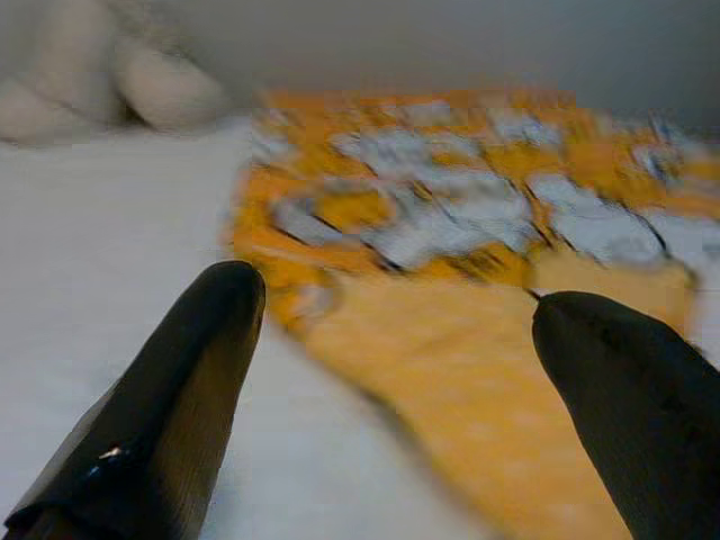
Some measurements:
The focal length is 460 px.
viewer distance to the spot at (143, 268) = 45.2 centimetres.
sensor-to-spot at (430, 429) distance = 26.0 centimetres.
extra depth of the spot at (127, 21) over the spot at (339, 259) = 43.5 centimetres.
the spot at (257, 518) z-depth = 23.1 centimetres.
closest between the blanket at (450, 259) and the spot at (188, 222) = The blanket at (450, 259).
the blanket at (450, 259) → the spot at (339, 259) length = 10.7 centimetres.
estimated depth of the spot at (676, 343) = 7.3 centimetres.
